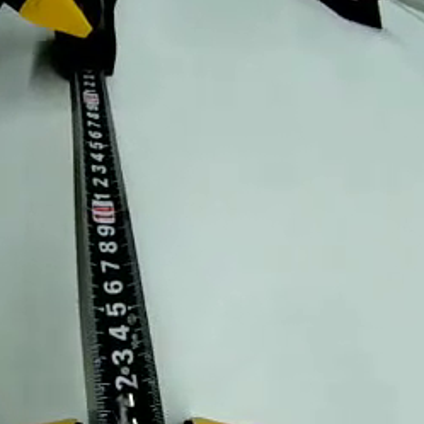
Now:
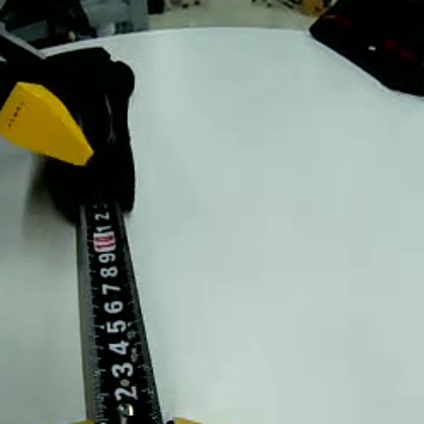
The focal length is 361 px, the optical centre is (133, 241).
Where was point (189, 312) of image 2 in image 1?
[157, 133]
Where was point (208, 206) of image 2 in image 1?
[174, 75]
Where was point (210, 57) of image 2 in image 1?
out of view
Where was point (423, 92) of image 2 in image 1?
[376, 25]
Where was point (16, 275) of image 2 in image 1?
[22, 116]
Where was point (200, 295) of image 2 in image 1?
[165, 124]
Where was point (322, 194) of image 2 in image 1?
[268, 76]
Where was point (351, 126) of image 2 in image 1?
[302, 39]
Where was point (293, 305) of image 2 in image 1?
[238, 135]
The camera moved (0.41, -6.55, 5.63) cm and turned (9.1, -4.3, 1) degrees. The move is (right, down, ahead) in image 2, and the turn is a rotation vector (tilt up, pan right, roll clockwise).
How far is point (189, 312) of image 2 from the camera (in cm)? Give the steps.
Same point in image 1: (157, 133)
Lens distortion: small
With the camera's turn undone = (157, 133) rotated by (-9.1, 4.3, -1) degrees = (182, 192)
Parallax in y = 192 - 312 = -120 px
Pixels from centre = 192 - 241 = -49 px
Depth = (focal length * move down - pixels from centre * move ahead) / parallax = (361 * (-6.55) - (-49) * 5.63) / (-120) = (-2364.55 - (-275.87)) / (-120) = -2088.68 / (-120) = 17.4 cm
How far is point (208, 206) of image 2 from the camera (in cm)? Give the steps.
Same point in image 1: (174, 75)
Lens distortion: too large to triangulate
Depth ≈ 21.1 cm
